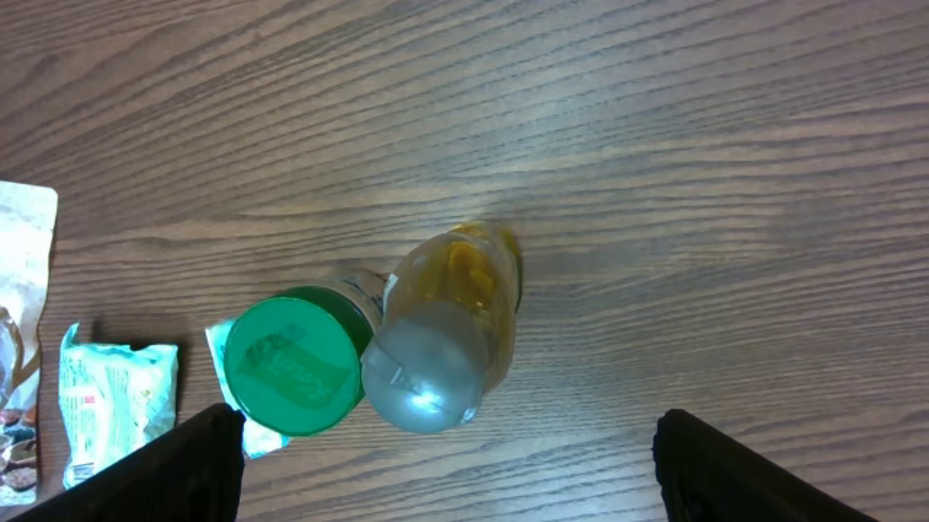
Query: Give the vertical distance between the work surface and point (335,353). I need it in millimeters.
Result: It's 82 millimeters up.
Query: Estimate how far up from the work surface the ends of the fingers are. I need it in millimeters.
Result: The drop is 183 millimeters.
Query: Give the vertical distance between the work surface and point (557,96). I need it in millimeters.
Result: Its height is 0 millimeters.
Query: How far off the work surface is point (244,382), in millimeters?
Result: It's 82 millimeters up.
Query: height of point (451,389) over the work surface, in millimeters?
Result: Its height is 163 millimeters.
